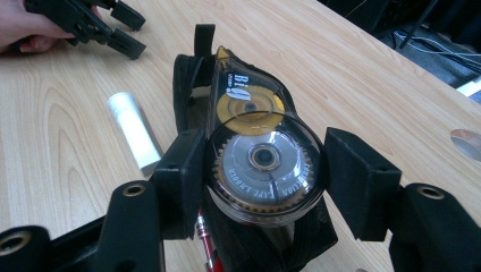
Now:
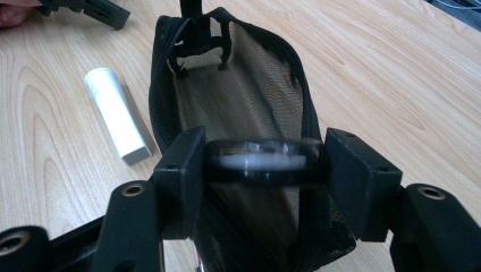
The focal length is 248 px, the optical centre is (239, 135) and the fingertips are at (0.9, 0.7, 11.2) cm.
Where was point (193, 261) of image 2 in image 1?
[200, 258]
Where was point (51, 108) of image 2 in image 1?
[74, 124]
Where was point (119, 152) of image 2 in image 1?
[138, 164]
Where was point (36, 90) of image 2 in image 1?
[61, 108]
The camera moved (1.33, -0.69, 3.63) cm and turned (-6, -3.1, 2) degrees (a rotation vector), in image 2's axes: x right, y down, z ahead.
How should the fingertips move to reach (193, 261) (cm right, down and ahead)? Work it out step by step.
Match in image 1: (200, 258)
Lens distortion: small
Corrected for the turn = (200, 258) rotated by (6, 3.1, -2) degrees = (219, 227)
Shift in y = 227 - 261 = -34 px
Pixels from centre = 227 - 135 = 92 px
Depth = (focal length * move down - pixels from centre * move ahead) / shift = (248 * (-0.69) - 92 * 3.63) / (-34) = (-171.12 - 333.96) / (-34) = -505.08 / (-34) = 14.9 cm
Right of the camera = (x - centre x) * depth / focal length = (193 - 239) * 14.9 / 248 = -2.8 cm
Down from the camera = (y - centre y) * depth / focal length = (261 - 135) * 14.9 / 248 = 7.6 cm
From the fingertips = (right, down, depth) - fingertips = (-2.8, 7.6, 14.9) - (0.9, 0.7, 11.2) = (-3.7, 6.9, 3.7) cm
Between the fingers? no
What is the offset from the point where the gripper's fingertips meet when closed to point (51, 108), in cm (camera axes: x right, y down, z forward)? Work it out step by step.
Match in image 1: (74, 124)
Lens distortion: small
Corrected for the turn = (74, 124) rotated by (6, 3.1, -2) degrees = (91, 104)
Shift in x = 91 - 51 = 40 px
Pixels from centre = 91 - 239 = -148 px
Depth = (focal length * move right - pixels from centre * move ahead) / shift = (248 * 1.33 - (-148) * 3.63) / 40 = (329.84 - (-537.24)) / 40 = 867.08 / 40 = 21.7 cm
Right of the camera ~ -16.7 cm
Down from the camera ~ -2.4 cm
From the fingertips = (right, down, depth) - fingertips = (-16.7, -2.4, 21.7) - (0.9, 0.7, 11.2) = (-17.6, -3.1, 10.5) cm
Between the fingers? no
